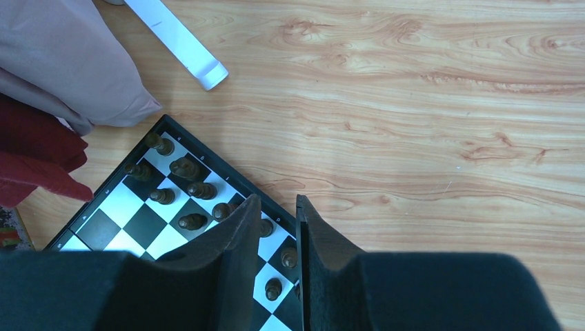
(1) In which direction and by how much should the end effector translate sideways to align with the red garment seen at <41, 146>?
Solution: Maybe 17.0 centimeters left.
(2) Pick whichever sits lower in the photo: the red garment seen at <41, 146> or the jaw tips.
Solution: In the photo, the jaw tips appear lower than the red garment seen at <41, 146>.
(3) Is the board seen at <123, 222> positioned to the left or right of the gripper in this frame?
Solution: Left, that's it.
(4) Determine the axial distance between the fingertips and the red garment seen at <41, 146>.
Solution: That'd be 6.2 centimeters.
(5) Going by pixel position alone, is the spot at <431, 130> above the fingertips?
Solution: Yes.
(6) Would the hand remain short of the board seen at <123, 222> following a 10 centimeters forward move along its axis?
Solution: No
